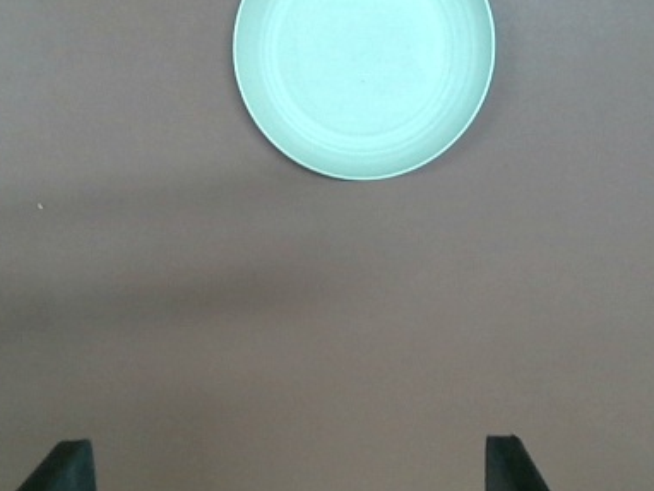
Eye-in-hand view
The distance from the camera to the point at <208, 481> comes out to 0.700 meters.
Seen from the camera, the point at <408, 452> lies at a depth of 0.681 meters.
As far as I can tell, the point at <124, 12> is 0.583 meters from the camera.
Measured in 3D, the distance from the point at <408, 452> to the point at <490, 276> is 0.201 meters.
The z-distance from the camera to the point at <490, 276> is 0.630 meters.
Seen from the camera, the point at <582, 320> lies at a depth of 0.637 meters.
The distance from the camera to the point at <370, 485> is 0.693 meters.
